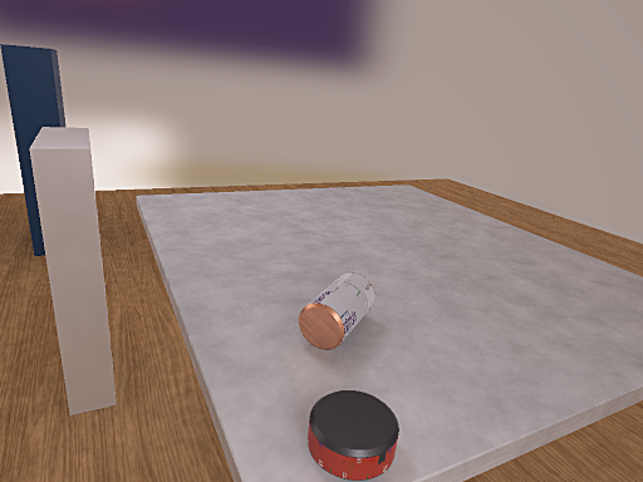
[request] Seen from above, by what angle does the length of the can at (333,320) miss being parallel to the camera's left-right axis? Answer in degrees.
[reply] approx. 64°
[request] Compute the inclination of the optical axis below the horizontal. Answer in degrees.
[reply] approx. 20°
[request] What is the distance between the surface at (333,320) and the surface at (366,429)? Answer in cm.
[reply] approx. 16.5 cm
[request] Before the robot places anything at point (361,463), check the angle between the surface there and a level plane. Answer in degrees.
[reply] approx. 89°
